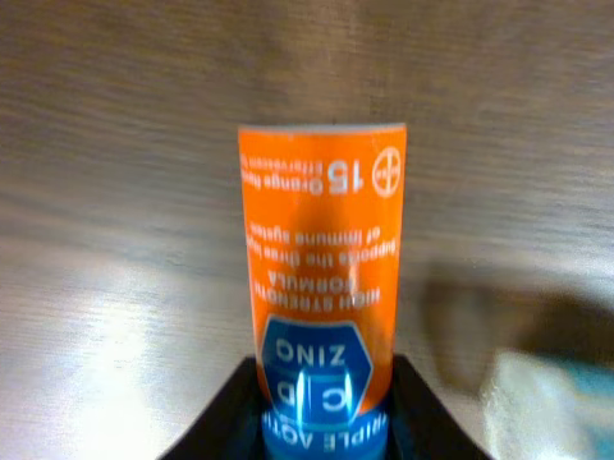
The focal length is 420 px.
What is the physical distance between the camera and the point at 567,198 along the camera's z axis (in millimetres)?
100

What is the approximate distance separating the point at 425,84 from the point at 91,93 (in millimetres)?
81

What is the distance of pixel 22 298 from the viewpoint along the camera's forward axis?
13.4cm

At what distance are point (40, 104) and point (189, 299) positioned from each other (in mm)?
64

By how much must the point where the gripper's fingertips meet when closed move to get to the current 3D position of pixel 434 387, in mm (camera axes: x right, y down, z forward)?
(36, 16, 33)

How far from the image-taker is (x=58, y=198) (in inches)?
4.65

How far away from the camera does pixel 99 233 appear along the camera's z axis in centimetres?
12.1

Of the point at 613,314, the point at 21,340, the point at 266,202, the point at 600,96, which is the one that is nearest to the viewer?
the point at 266,202

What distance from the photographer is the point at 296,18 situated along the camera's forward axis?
0.304ft

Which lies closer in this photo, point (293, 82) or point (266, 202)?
point (266, 202)

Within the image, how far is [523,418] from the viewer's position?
10.3 centimetres

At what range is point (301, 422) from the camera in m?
0.07

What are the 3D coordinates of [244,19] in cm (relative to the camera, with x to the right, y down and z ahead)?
(-1.4, -4.7, 9.4)

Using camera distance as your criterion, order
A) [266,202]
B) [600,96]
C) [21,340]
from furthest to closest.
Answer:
[21,340] → [600,96] → [266,202]

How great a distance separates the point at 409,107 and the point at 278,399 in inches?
2.75

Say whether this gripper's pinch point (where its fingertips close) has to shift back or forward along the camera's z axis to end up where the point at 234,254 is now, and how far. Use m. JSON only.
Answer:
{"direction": "forward", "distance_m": 0.023}

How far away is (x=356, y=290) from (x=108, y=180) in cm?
8.1

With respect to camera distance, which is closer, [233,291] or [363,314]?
[363,314]

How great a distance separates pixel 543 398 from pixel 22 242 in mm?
149

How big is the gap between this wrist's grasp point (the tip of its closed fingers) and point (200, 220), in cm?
5.4

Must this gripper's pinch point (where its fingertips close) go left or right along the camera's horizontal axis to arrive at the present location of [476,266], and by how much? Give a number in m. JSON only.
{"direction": "right", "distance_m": 0.042}

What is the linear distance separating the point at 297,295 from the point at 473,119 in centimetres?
6.2

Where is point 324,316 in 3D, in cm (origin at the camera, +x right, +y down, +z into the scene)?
(0.3, 1.4, 6.7)

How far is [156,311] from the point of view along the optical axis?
130 mm

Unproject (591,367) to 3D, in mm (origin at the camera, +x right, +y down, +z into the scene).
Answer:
(85, 41, 119)

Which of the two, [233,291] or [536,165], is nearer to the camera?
[536,165]

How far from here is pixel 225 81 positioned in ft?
0.33
